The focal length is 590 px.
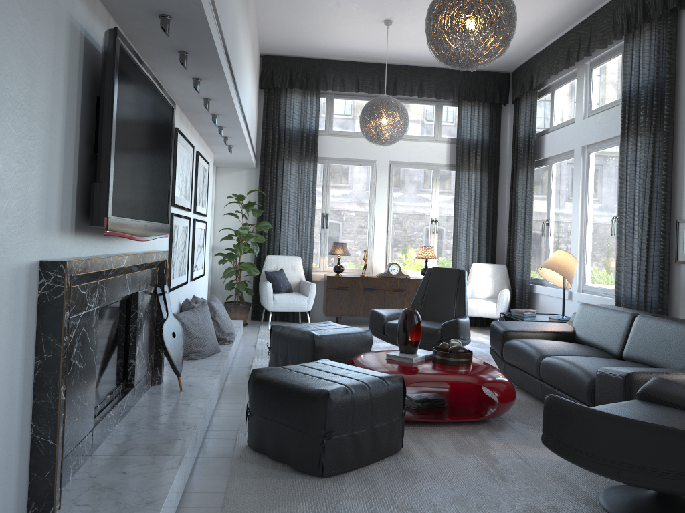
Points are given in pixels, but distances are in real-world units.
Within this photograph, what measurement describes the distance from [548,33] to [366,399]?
5.02 m

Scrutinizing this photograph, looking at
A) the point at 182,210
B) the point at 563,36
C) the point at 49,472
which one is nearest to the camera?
the point at 49,472

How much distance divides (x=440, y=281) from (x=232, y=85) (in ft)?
8.90

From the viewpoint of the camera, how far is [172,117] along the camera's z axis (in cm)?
317

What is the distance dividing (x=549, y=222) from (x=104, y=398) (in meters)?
5.41

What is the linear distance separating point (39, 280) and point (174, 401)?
1.47m

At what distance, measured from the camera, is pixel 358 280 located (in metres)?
7.06

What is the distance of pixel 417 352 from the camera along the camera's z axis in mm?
3738

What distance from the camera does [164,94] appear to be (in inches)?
114

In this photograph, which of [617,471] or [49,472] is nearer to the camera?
[49,472]

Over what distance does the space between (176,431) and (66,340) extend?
0.95 metres

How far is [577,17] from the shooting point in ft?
19.0

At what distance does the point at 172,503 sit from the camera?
204 centimetres

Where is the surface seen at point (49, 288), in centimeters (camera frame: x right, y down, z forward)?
(-88, 17, 178)

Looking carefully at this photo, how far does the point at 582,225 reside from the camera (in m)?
6.00

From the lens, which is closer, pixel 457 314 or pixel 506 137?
pixel 457 314

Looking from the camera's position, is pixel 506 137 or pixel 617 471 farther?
pixel 506 137

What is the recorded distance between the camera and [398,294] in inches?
280

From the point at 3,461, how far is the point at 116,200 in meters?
0.94

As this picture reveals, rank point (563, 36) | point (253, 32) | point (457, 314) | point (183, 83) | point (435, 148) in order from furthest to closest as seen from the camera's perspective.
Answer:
point (435, 148)
point (563, 36)
point (253, 32)
point (457, 314)
point (183, 83)

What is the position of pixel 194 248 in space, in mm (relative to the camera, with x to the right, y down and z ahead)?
(-1231, 134, 4925)

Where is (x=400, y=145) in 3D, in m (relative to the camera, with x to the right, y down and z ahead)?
(0.75, -1.13, 7.64)

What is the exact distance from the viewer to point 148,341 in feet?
10.5
